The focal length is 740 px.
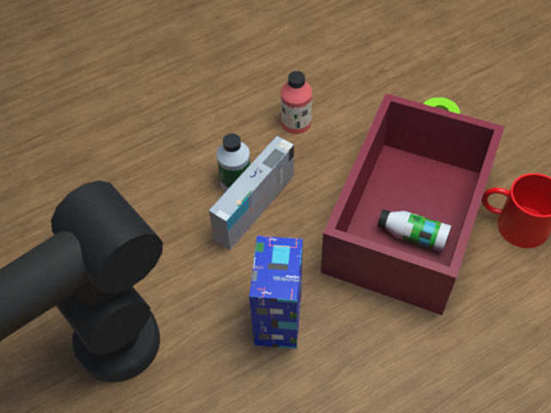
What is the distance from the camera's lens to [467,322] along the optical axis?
44.76 inches

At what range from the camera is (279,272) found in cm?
100.8

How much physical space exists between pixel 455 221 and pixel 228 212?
383 millimetres

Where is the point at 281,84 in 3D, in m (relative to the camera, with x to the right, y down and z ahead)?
(0.011, -0.236, 1.426)

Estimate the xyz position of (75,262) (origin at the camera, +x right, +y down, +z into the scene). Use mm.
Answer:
(-241, 68, 881)

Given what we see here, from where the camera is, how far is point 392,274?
1108mm

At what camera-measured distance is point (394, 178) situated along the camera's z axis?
1.29 metres

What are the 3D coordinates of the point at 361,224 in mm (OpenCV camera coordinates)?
(143, 31, 1237)

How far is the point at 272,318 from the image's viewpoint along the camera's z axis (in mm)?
1038

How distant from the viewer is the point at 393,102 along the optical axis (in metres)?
1.24

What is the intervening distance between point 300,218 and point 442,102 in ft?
1.18

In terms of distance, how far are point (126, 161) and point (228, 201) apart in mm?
265

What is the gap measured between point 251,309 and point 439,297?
29.0 centimetres

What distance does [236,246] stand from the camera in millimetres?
1221

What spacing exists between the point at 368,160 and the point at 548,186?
0.29 m

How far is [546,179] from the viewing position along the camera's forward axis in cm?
117.9

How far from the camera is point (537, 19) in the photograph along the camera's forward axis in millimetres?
1512

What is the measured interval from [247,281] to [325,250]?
14.3 cm
